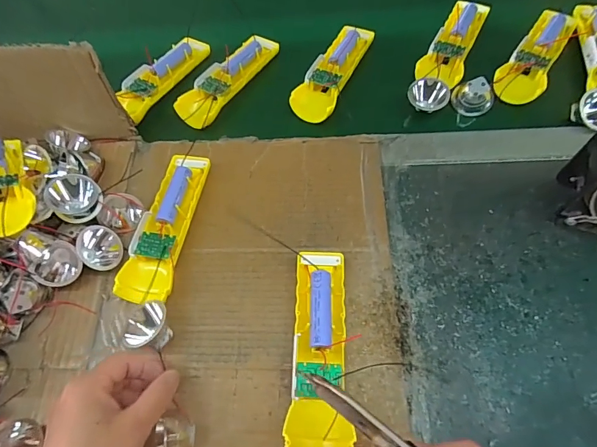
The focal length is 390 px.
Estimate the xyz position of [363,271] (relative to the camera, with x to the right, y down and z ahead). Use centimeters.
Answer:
(5.9, 4.4, 36.7)

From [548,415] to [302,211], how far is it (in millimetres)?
260

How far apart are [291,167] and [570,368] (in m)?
0.297

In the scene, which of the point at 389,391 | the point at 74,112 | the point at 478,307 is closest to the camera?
the point at 389,391

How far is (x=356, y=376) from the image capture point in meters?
0.328

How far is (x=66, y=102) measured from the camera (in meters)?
0.378

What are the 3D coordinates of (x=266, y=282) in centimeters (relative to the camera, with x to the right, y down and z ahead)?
(-3.0, 5.5, 36.4)

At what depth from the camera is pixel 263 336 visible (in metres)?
0.343

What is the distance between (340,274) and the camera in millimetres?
351

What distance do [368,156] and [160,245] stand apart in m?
0.226

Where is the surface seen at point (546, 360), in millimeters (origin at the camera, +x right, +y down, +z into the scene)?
(201, 112, 333)

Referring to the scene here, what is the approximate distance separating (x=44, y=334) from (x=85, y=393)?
123 mm

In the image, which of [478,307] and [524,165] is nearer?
[478,307]

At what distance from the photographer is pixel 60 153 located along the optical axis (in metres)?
0.393

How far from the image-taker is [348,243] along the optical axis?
378mm

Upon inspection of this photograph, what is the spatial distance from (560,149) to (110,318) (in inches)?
18.34

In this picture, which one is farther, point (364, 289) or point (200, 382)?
point (364, 289)

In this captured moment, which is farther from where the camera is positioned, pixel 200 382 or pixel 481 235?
pixel 481 235

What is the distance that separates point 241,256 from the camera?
37.5 cm

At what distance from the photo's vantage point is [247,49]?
46.5 centimetres

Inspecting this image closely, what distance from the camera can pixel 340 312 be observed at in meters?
0.333

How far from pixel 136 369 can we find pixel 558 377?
1.093 ft

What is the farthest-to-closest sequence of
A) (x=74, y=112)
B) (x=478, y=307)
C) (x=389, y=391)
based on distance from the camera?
(x=74, y=112)
(x=478, y=307)
(x=389, y=391)
